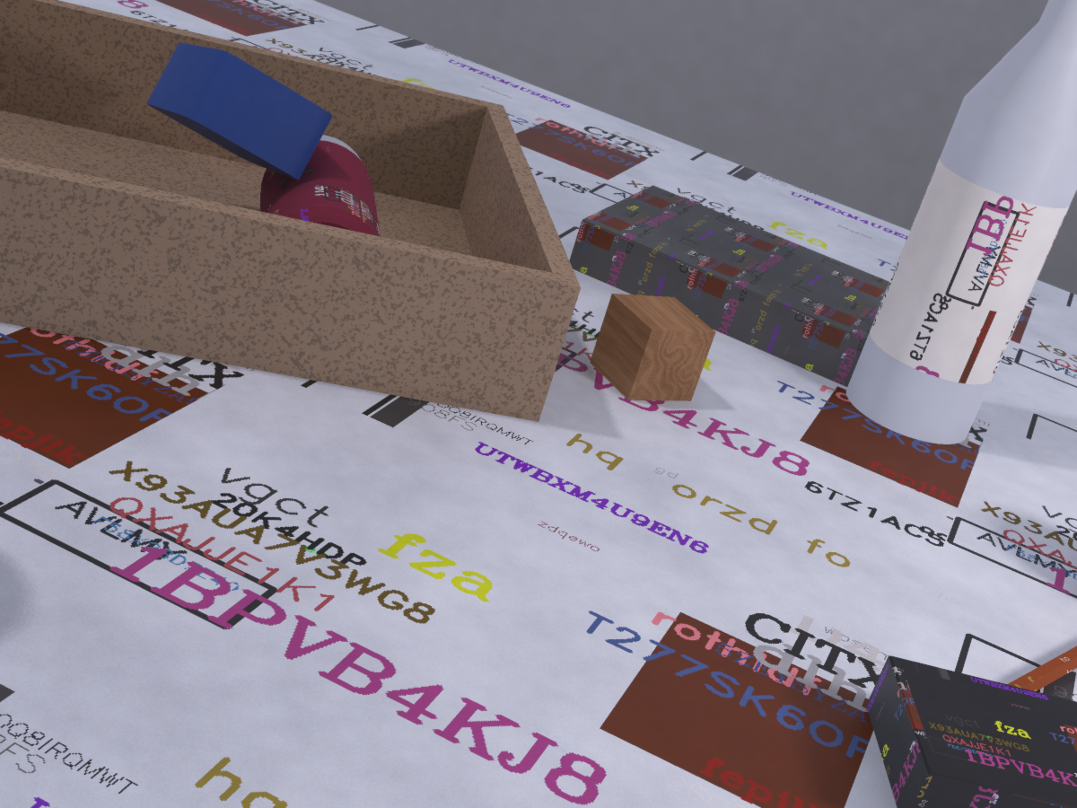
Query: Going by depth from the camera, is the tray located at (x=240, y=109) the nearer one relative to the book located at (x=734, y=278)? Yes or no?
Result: Yes
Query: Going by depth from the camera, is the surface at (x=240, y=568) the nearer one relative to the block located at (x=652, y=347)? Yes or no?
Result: Yes
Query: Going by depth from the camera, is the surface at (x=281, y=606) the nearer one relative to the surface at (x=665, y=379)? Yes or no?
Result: Yes
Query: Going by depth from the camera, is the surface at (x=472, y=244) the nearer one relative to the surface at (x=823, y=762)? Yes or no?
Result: No
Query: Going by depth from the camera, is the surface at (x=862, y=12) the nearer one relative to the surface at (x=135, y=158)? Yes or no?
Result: No
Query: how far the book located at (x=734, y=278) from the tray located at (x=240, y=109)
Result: It's about 335 mm.
